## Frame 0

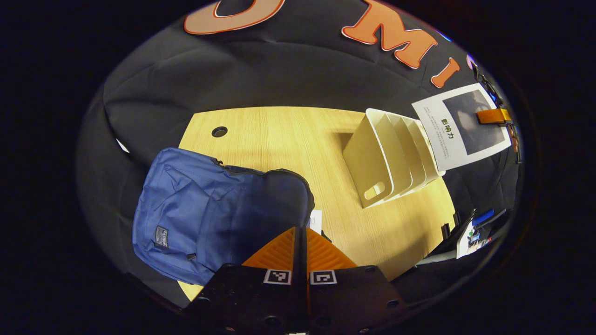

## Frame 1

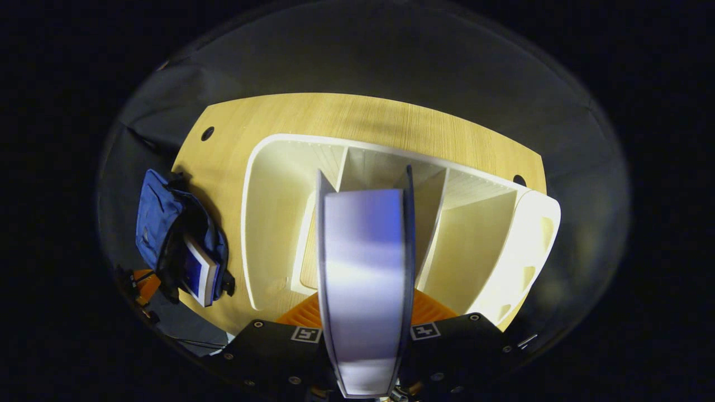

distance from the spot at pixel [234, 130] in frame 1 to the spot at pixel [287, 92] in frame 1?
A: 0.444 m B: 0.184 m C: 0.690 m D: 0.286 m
B
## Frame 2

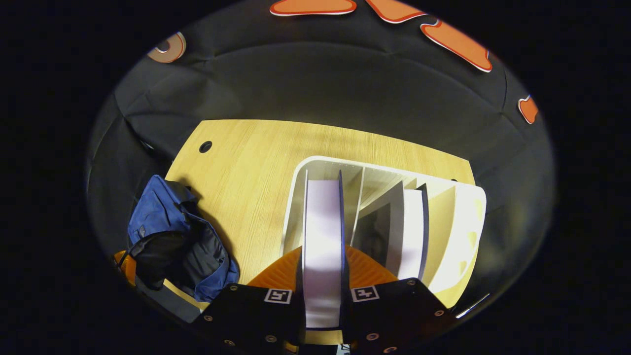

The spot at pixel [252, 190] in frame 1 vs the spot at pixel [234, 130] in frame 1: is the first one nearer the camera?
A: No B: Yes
B
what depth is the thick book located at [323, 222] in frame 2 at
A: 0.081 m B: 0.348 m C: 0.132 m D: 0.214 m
C
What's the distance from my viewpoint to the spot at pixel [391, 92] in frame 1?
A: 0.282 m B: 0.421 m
A
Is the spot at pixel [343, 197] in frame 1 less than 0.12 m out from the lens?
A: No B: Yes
B
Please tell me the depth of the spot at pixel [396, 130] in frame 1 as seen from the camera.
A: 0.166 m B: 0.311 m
B
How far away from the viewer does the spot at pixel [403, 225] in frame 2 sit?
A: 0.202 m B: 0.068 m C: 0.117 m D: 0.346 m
C
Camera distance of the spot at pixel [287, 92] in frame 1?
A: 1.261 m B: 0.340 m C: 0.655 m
B
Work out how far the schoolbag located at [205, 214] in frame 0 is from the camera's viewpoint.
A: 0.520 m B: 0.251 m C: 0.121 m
B
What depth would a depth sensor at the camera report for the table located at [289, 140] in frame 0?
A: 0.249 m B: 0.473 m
B
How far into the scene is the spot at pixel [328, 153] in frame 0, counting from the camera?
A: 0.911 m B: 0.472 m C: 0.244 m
B
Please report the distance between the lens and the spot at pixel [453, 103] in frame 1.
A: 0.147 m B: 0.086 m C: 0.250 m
C
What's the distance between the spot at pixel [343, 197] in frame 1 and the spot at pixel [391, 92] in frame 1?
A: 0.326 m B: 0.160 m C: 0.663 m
A
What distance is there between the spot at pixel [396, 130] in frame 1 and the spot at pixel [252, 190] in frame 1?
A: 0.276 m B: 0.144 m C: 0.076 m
A
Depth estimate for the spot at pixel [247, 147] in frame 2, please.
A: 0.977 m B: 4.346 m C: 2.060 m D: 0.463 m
D
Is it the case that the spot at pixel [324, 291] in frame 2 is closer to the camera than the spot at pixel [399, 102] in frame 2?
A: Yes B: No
A
